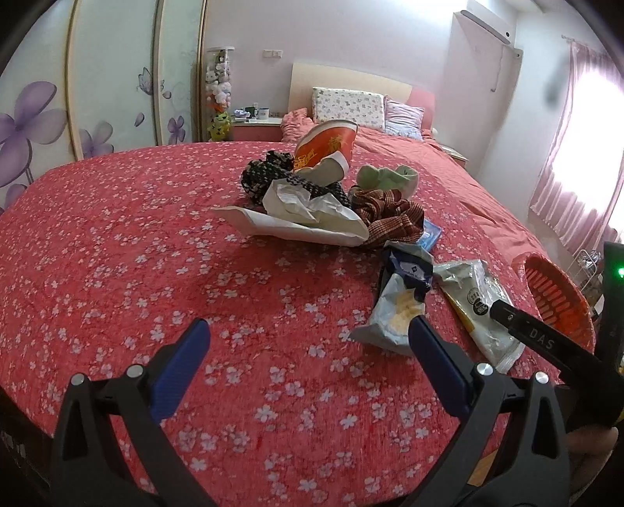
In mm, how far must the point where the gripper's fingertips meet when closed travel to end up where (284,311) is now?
58

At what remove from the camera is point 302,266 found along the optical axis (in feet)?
0.728

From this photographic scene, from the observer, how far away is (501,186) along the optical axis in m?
2.228

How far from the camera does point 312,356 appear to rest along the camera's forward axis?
0.521ft

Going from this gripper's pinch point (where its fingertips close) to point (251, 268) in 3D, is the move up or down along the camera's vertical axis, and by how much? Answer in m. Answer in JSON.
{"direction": "up", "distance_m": 0.023}

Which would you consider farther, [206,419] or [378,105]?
[378,105]

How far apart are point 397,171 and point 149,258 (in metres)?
0.331

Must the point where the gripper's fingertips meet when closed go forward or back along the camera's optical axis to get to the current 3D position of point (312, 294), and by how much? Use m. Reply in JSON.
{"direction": "forward", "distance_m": 0.070}

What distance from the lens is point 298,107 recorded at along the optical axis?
1.905m

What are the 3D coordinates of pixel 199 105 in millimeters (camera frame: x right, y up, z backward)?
(-1072, 1433, -1788)

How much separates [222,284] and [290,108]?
220.5 cm

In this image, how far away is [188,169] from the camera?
35.4 cm

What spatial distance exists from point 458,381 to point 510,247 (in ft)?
3.736

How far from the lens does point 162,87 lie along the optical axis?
3.578ft

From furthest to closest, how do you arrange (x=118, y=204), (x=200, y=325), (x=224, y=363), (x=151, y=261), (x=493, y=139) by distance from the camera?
(x=493, y=139), (x=118, y=204), (x=151, y=261), (x=224, y=363), (x=200, y=325)

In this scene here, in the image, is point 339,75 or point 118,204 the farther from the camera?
point 339,75

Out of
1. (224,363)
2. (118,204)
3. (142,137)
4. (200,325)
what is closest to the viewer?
(200,325)

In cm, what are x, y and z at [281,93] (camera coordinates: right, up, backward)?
(-28.0, 153.3, -188.5)

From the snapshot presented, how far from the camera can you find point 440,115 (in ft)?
6.855

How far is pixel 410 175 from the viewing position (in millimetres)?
276

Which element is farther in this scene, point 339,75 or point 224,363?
point 339,75

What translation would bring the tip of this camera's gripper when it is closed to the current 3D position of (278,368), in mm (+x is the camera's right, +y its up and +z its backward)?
(-22, -41, -18)

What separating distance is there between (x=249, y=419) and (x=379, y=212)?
219 mm

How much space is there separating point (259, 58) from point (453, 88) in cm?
208.4

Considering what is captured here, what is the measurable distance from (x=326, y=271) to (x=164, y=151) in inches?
18.17

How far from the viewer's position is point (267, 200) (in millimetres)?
202

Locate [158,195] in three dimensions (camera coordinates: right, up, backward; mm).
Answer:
(-218, 86, -286)
